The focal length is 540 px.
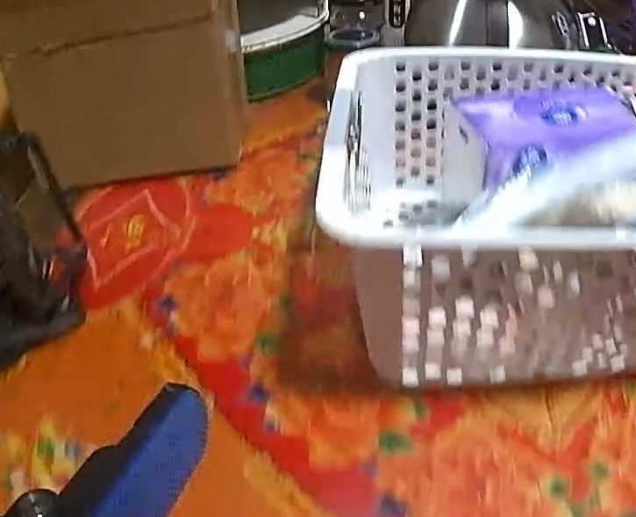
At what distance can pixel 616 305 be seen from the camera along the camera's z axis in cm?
21.4

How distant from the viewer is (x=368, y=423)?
28.0 cm

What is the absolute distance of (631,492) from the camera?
8.71 inches

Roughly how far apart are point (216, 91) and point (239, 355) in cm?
22.4

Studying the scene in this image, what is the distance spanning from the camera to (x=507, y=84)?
0.35 m

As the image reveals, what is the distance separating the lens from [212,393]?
30.5 centimetres

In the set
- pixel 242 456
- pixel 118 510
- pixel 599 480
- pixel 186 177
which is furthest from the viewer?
pixel 186 177

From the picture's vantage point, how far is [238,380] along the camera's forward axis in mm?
310

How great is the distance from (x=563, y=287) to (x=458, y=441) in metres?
0.11

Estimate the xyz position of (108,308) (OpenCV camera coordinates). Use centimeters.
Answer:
(-15.1, 3.6, 36.4)

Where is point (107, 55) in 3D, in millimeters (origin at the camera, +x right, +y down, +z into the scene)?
(-179, -158, 396)

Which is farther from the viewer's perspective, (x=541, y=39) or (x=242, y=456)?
(x=541, y=39)

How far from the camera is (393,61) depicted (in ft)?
1.15

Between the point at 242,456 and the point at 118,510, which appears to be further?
the point at 242,456

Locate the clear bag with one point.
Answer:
(613, 168)

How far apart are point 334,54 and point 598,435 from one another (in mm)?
421

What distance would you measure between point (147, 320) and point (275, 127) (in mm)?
257

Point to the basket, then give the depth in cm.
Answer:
[588,292], 20.8 cm

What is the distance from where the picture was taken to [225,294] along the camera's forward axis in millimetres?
364
